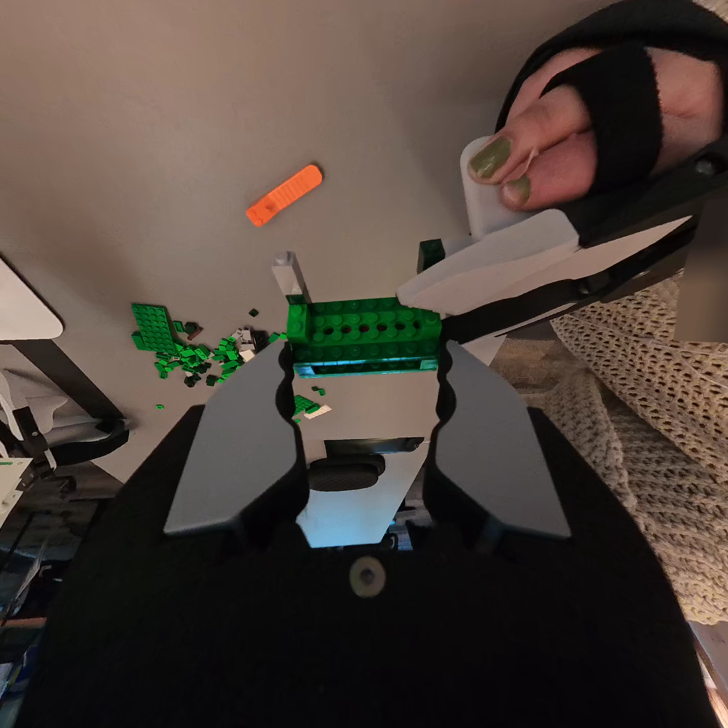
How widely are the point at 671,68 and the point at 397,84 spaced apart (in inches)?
6.65

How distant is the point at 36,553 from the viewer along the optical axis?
3.35 metres

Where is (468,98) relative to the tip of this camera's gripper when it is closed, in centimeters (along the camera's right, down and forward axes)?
(7.5, -18.4, 7.8)

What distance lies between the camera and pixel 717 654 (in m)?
3.12

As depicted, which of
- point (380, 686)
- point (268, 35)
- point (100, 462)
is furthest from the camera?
point (100, 462)

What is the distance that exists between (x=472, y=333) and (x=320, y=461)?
65.1cm

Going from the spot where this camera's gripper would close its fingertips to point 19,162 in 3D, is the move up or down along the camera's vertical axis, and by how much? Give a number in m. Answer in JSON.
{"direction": "up", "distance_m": 0.143}

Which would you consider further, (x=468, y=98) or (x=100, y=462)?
(x=100, y=462)

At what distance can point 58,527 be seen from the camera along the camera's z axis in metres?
3.05

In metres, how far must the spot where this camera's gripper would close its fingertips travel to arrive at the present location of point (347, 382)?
0.33

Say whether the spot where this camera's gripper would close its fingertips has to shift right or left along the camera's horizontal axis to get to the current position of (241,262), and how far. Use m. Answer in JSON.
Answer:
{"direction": "left", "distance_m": 0.124}

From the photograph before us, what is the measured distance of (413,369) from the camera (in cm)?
14.0

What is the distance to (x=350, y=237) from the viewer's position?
0.970 feet

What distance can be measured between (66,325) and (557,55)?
0.48 meters

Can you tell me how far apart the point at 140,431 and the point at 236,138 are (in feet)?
1.66

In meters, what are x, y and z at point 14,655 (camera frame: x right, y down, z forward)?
(-2.774, 2.316, 2.428)

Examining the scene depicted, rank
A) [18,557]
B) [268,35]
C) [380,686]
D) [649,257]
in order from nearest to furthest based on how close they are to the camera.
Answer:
1. [380,686]
2. [649,257]
3. [268,35]
4. [18,557]

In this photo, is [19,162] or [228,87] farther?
[19,162]

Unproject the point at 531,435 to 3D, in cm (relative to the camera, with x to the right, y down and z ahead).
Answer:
(4.4, 1.9, 8.0)

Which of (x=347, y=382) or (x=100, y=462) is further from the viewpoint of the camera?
(x=100, y=462)

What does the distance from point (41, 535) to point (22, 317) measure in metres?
4.42

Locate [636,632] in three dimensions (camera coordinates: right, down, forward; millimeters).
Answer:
(42, 41, 47)

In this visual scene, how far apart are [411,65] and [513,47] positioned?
2.68 inches

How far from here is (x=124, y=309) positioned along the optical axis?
337 mm

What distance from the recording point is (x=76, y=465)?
7.534 feet

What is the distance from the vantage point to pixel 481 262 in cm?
9.7

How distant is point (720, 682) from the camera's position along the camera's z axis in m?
2.82
